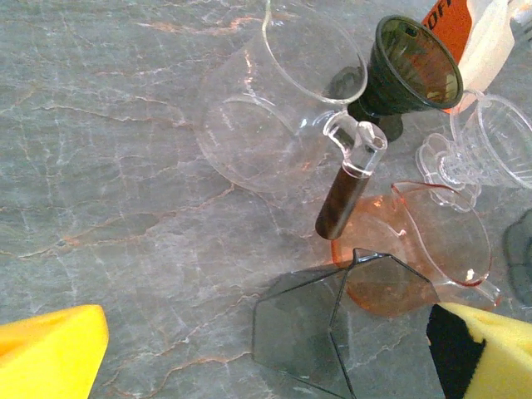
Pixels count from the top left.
Q: If a vertical crop line were drawn between the orange dripper at (432,241) and the faceted grey dripper at (316,332), which side, right or left, should you keep to retain the orange dripper at (432,241)?
A: right
Q: With x increasing toward the image's left edge, which of the orange dripper at (432,241) or the faceted grey dripper at (316,332) has the larger x?
A: the faceted grey dripper
